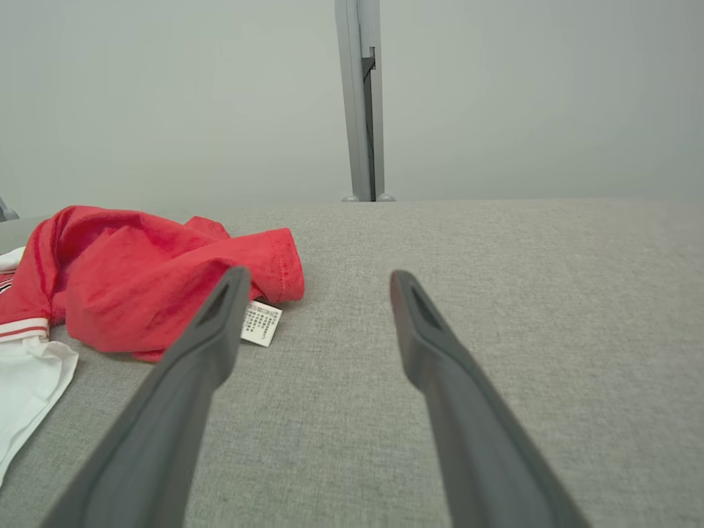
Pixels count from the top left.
**the depth at pixel (177, 253)?**
Estimated at 26.3 cm.

**Depth estimate for pixel (365, 85), please.**
It's about 61.2 cm away.

**From the camera's viewpoint, is pixel (233, 89) closer in than pixel (207, 279)? Write 1 for yes and 0 for no.**
0

